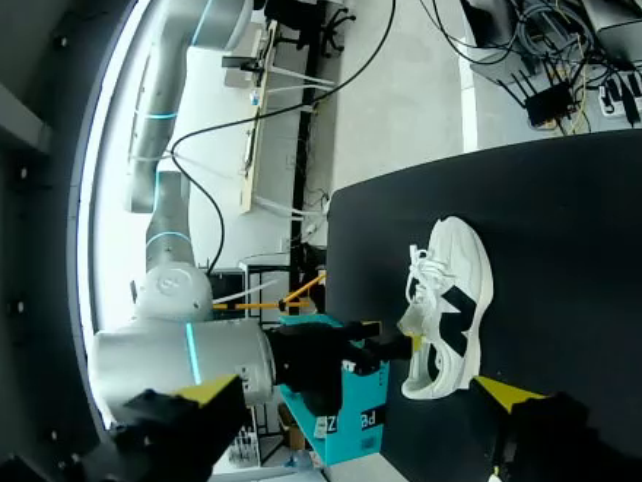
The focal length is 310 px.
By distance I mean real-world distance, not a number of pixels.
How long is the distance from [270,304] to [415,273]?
2.545 m

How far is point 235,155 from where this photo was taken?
330.9cm

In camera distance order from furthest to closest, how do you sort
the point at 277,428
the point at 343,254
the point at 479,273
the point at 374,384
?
1. the point at 277,428
2. the point at 343,254
3. the point at 374,384
4. the point at 479,273

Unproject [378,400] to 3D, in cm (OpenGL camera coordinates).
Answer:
(12.8, -37.0, -63.5)

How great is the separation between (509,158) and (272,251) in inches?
126.34

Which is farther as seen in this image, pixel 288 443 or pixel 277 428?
pixel 277 428

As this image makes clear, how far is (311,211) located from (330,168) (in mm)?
600

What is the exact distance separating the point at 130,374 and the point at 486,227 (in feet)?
1.642

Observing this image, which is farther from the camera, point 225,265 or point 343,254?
point 225,265

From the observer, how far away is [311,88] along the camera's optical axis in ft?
11.604

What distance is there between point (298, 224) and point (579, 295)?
11.080 ft

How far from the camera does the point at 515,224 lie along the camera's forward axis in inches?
14.79

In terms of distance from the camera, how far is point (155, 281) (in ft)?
1.058

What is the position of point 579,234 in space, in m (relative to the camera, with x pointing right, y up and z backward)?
(0.314, 0.017, -0.278)

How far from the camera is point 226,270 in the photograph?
2994mm

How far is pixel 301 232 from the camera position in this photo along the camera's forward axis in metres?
3.540

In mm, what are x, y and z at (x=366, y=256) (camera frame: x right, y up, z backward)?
(115, -38, -766)

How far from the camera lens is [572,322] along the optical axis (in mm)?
277

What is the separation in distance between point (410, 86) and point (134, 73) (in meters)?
3.134

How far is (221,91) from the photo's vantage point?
325.9 centimetres

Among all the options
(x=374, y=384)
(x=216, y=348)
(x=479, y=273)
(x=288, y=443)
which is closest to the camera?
(x=216, y=348)

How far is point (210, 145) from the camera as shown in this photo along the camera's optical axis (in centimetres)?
319.5
